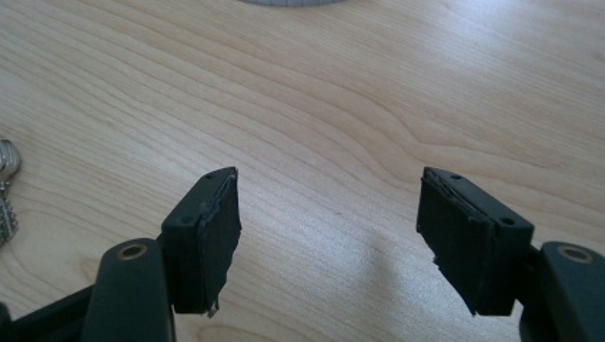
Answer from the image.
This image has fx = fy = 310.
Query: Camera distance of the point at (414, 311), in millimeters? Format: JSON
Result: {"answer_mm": 119}
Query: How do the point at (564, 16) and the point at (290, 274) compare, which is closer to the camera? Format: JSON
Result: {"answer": "point at (290, 274)"}
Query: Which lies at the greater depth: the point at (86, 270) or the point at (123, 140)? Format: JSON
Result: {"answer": "point at (123, 140)"}
